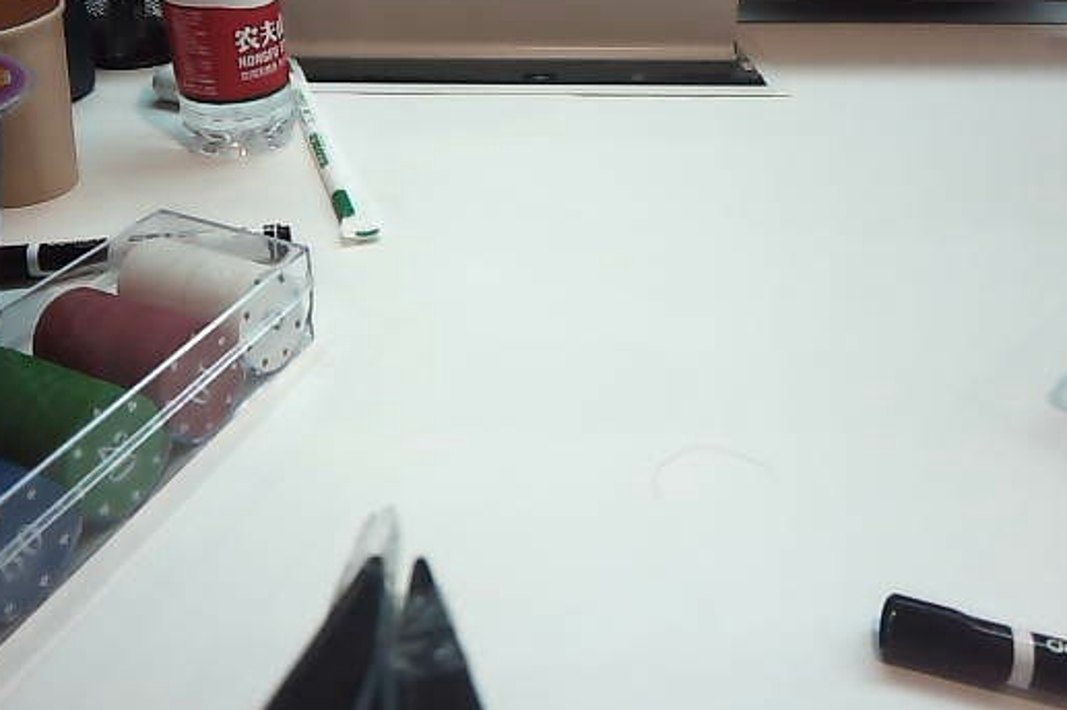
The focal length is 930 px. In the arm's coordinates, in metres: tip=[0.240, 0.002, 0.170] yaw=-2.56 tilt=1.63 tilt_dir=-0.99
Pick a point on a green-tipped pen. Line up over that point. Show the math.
Green-tipped pen: at (333, 157)
Going straight down, the gripper lands: below the image
Offset right in the image ≈ -0.082 m
Offset up in the image ≈ 0.408 m
Image right, in the arm's axes = (cos(yaw), sin(yaw)) = (cos(-2.56), sin(-2.56)) = (-0.836, -0.549)
Image up, in the arm's axes = (-sin(yaw), cos(yaw)) = (0.549, -0.836)
Move = offset right × image right + offset up × image up = -0.082 × (-0.836, -0.549) + 0.408 × (0.549, -0.836) = (0.293, -0.296) m
New position = tip + move = (0.240, 0.002) + (0.293, -0.296) = (0.533, -0.294) m
Length of the move = √(0.293² + (-0.296)²) = 0.416 m
Lined up to begin with (within 0.02 m)? 0.416 ≥ 0.02, so no
